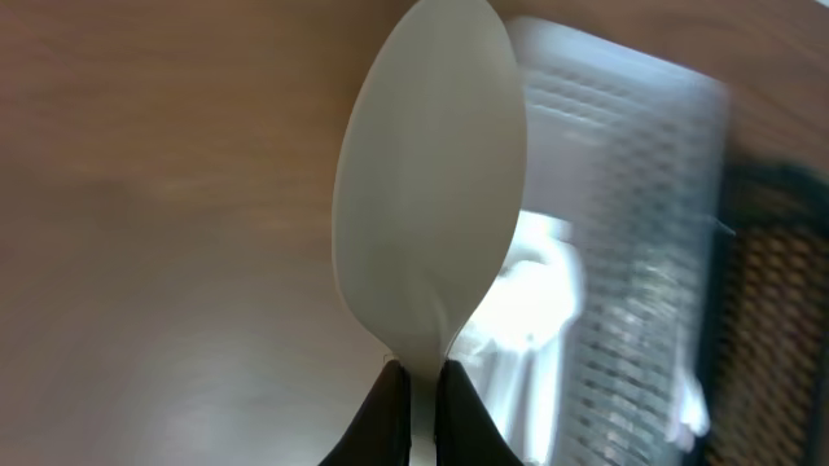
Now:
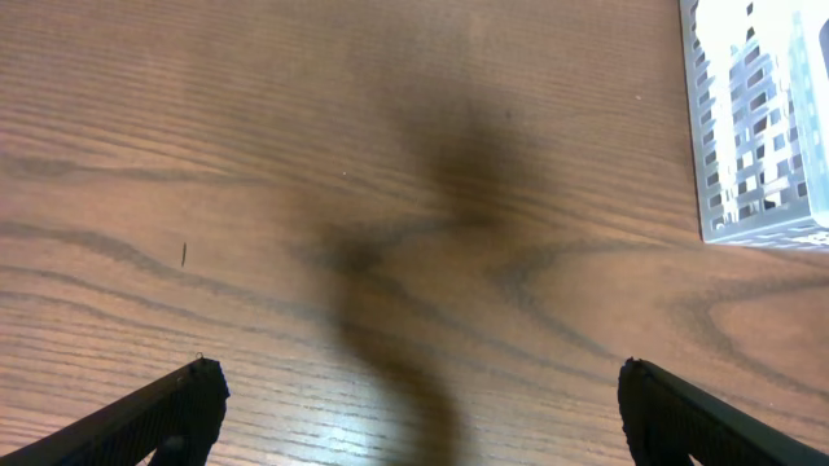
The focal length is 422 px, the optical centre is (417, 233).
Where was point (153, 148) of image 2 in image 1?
out of view
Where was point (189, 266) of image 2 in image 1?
out of view
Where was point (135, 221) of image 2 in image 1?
out of view
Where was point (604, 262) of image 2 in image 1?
out of view
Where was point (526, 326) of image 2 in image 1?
out of view
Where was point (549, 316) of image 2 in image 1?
out of view
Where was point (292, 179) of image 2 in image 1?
out of view
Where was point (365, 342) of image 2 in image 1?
out of view
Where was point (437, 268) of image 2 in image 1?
out of view
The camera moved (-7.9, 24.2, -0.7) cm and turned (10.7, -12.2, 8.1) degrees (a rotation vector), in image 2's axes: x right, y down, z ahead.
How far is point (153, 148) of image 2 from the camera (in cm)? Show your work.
Same point in image 1: out of view, so can't triangulate
Estimated depth ≈ 25.6 cm
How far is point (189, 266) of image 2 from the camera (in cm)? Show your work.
Same point in image 1: out of view, so can't triangulate
Estimated depth ≈ 24.0 cm
